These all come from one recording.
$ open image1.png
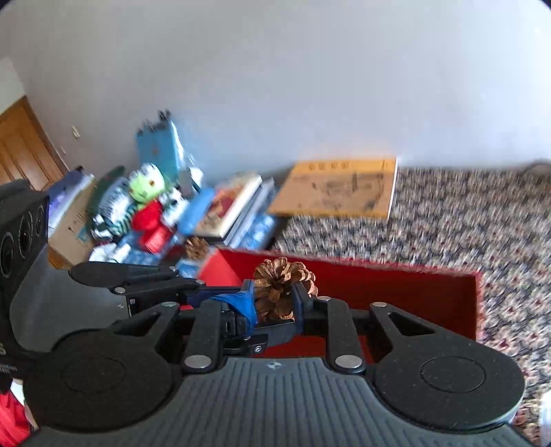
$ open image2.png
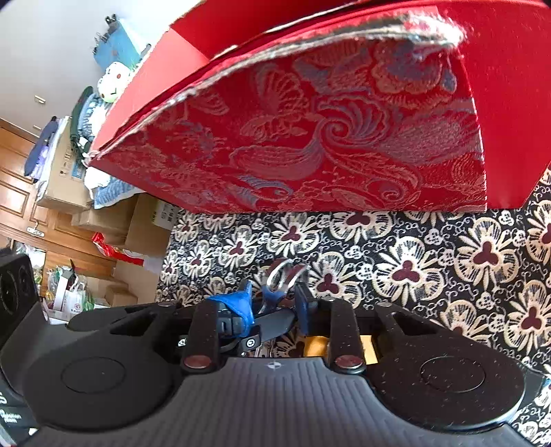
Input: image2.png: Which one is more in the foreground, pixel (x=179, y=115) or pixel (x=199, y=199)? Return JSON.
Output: {"value": "pixel (x=179, y=115)"}
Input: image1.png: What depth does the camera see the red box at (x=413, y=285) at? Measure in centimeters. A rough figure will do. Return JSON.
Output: {"value_cm": 20}
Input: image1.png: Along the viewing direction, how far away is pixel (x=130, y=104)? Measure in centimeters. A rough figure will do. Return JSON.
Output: {"value_cm": 76}
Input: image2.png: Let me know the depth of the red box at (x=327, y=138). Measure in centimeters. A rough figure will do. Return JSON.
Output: {"value_cm": 9}
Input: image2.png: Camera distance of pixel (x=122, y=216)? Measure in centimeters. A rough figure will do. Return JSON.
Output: {"value_cm": 102}
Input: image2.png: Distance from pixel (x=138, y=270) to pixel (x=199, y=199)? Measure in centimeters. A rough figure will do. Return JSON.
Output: {"value_cm": 185}
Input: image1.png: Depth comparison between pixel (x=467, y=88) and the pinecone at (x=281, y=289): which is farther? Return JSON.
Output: {"value": "pixel (x=467, y=88)"}
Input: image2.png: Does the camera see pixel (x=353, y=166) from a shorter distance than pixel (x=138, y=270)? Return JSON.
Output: {"value": true}
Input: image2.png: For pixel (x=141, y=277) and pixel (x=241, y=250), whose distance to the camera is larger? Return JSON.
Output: {"value": "pixel (x=141, y=277)"}
